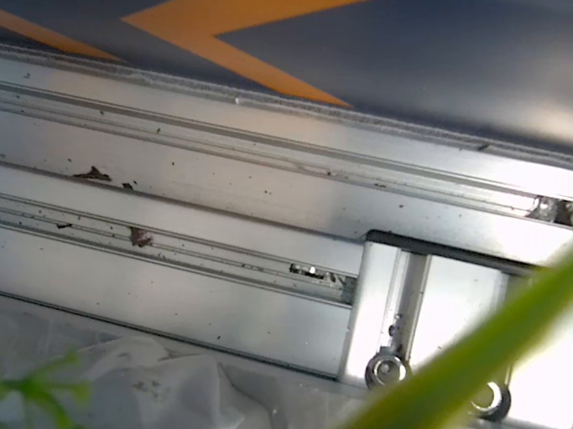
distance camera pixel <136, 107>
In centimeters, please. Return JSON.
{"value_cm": 21.5}
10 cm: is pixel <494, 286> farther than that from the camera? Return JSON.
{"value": true}
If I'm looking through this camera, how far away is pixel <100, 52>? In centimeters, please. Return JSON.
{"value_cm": 20.6}
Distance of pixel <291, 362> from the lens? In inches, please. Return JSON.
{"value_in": 6.7}
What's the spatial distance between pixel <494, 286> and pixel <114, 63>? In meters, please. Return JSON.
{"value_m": 0.154}
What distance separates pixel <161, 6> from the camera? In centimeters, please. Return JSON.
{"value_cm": 15.1}
